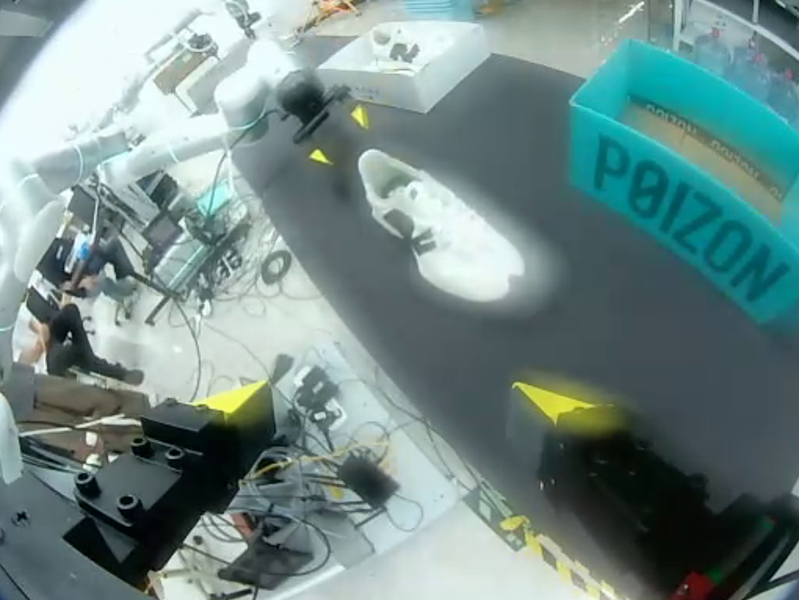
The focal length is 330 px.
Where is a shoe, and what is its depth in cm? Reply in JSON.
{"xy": [445, 224], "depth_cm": 41.7}
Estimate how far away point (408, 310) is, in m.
0.466
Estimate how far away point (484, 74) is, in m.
0.670
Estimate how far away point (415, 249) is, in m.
0.458
